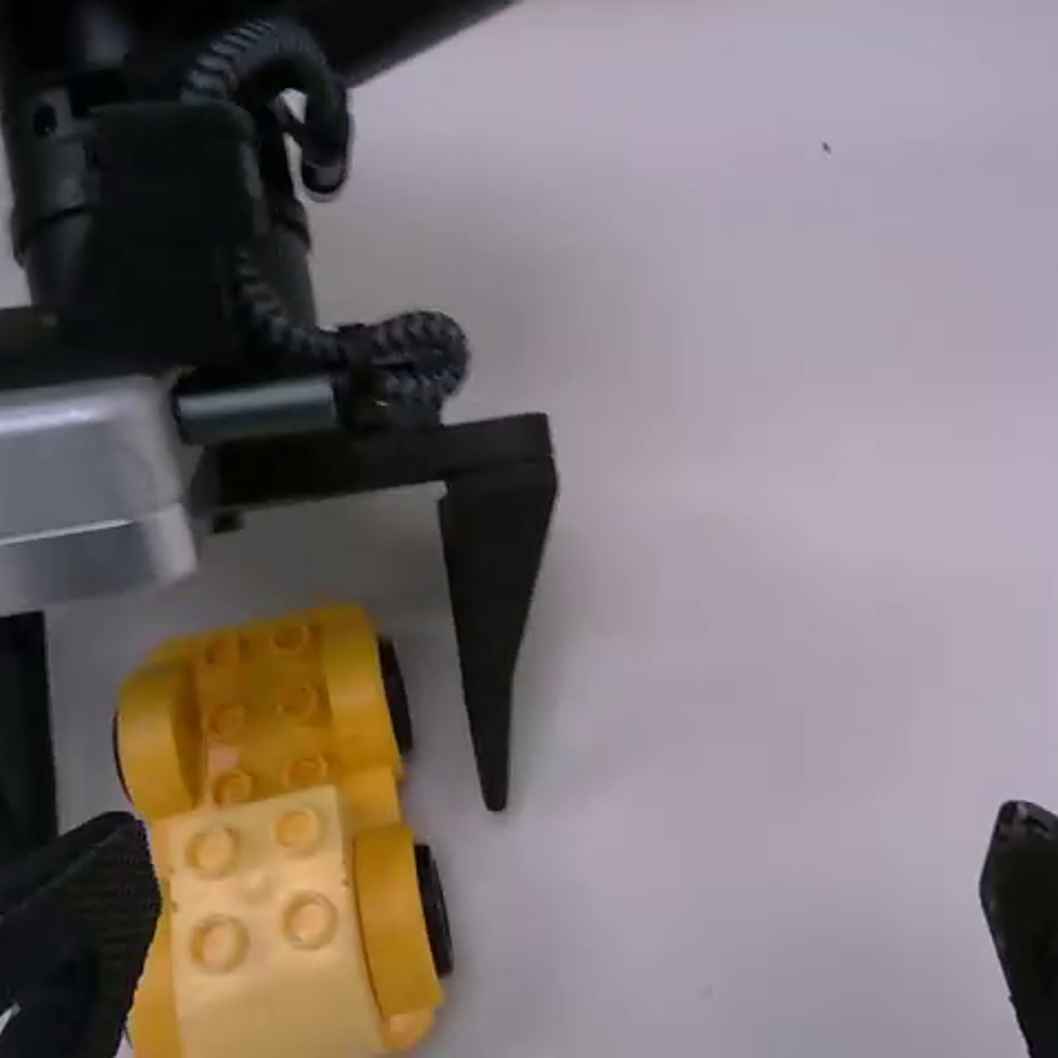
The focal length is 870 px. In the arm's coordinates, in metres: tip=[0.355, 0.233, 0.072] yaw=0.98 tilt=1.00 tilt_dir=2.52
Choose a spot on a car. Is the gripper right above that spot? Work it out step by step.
Car: pixel (276, 710)
Spot straight below the gripper: (541, 957)
Error right in the picture: about -0.059 m
Error up in the picture: about 0.047 m
Picture right, in the arm's axes = (cos(yaw), sin(yaw)) = (cos(0.98), sin(0.98)) = (0.557, 0.830)
Picture up, in the arm's axes = (-sin(yaw), cos(yaw)) = (-0.830, 0.557)
Move = error right * picture right + error up * picture up = -0.059 * (0.557, 0.830) + 0.047 * (-0.830, 0.557) = (-0.072, -0.023) m
Goal = tip + move = (0.355, 0.233) + (-0.072, -0.023) = (0.283, 0.210) m
Length of the move = sqrt((-0.072)^2 + (-0.023)^2) = 0.076 m
Lined up (within 0.02 m)? 0.076 >= 0.02, so no
